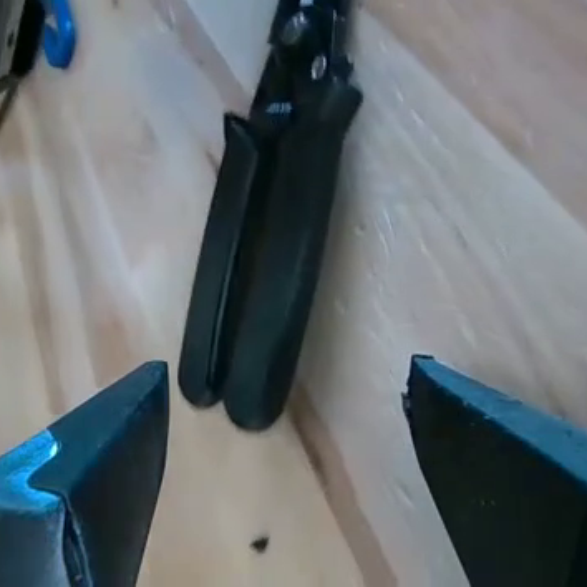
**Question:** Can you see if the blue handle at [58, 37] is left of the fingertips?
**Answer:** yep

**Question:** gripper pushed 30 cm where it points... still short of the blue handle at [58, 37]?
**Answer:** nope

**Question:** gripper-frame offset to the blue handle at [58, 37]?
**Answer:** 11.5 cm to the left / 8.3 cm up / 23.8 cm forward

